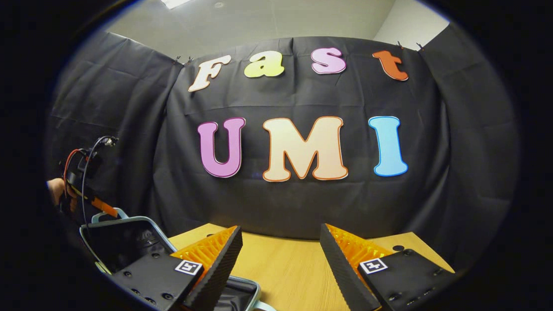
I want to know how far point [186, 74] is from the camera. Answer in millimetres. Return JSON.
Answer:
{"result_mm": 922}
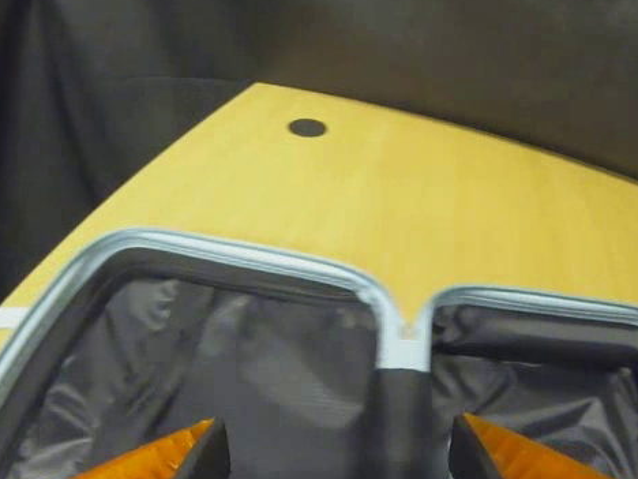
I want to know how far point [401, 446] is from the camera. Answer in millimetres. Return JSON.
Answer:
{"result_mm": 190}
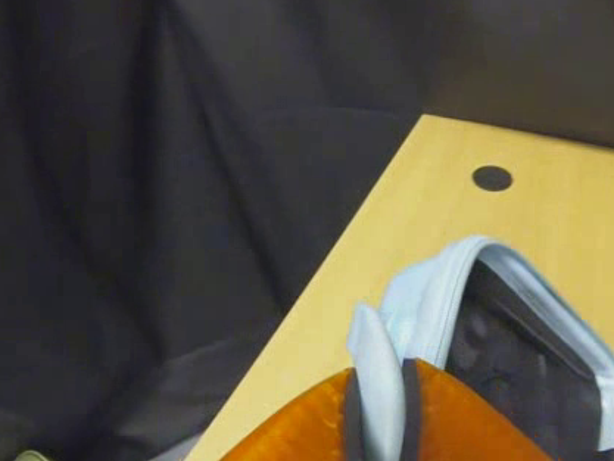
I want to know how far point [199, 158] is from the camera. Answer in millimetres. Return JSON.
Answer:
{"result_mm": 802}
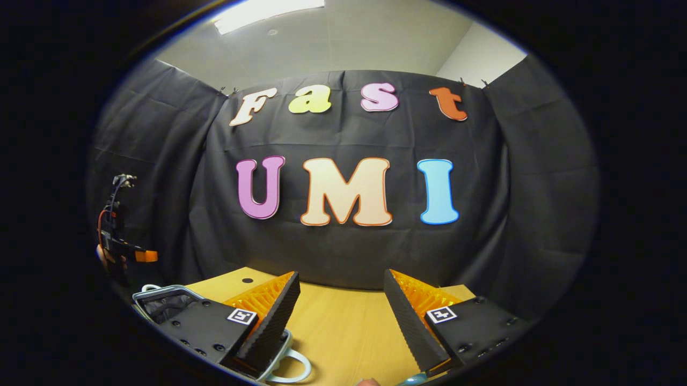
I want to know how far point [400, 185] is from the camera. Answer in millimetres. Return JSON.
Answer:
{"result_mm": 684}
